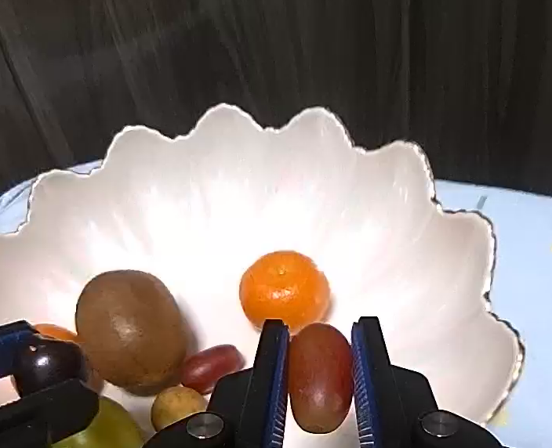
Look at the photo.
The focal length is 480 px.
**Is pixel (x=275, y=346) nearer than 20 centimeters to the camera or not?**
yes

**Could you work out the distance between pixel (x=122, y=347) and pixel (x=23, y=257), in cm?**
It comes to 10.3 centimeters.

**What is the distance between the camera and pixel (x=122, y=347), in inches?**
Maybe 8.4 inches.

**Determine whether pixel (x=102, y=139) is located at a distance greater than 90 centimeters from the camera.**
no

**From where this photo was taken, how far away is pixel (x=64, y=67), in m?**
About 0.428 meters from the camera.

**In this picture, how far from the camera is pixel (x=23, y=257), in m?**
Approximately 0.264 meters.

